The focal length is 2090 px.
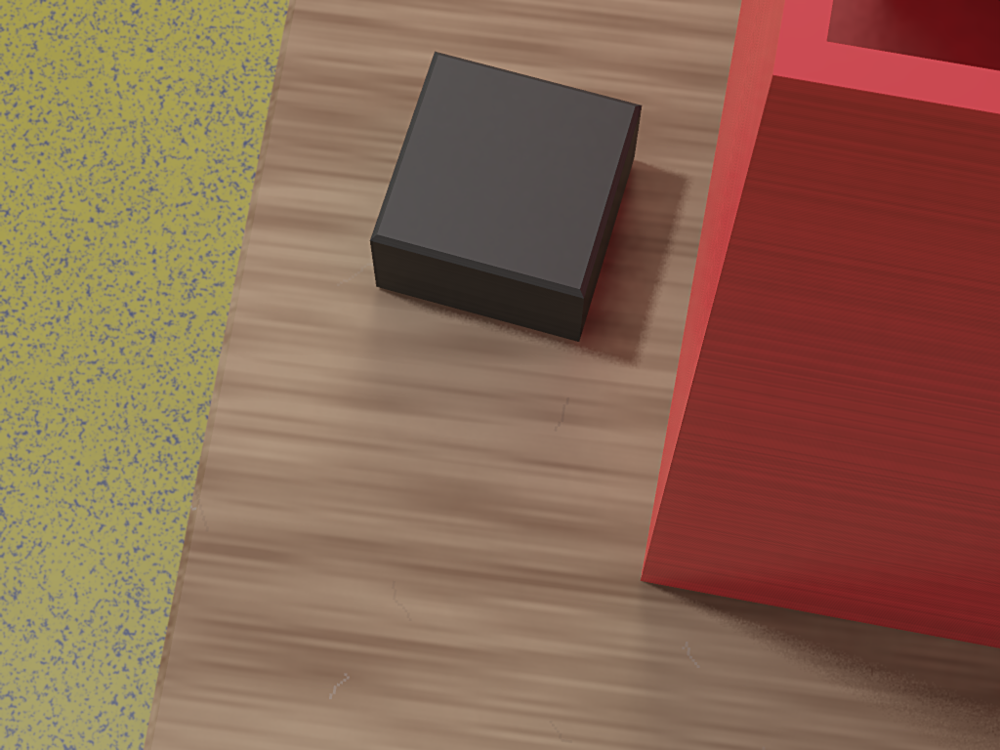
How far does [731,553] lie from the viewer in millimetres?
404

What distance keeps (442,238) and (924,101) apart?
21.2 cm

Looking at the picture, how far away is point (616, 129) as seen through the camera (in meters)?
0.44

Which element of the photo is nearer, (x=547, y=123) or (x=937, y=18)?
(x=547, y=123)

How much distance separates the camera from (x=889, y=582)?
402 millimetres

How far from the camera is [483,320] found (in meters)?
0.46

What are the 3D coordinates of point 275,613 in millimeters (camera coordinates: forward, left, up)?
(433, 46, -50)

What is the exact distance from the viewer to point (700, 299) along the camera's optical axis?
0.36 m

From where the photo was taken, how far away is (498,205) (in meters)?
0.43

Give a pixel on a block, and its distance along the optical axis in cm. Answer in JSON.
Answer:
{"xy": [505, 195], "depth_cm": 43.6}

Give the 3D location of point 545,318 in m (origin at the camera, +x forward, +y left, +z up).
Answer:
(0.445, -0.010, 0.012)

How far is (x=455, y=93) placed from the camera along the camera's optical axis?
1.456 ft

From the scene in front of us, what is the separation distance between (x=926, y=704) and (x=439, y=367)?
12.4 centimetres

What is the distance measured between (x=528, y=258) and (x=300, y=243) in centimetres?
5.9

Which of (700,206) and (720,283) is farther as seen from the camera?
(700,206)

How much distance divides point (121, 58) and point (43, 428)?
0.29 meters

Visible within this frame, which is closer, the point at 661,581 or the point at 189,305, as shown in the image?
the point at 661,581

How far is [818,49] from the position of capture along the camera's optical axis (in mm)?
230
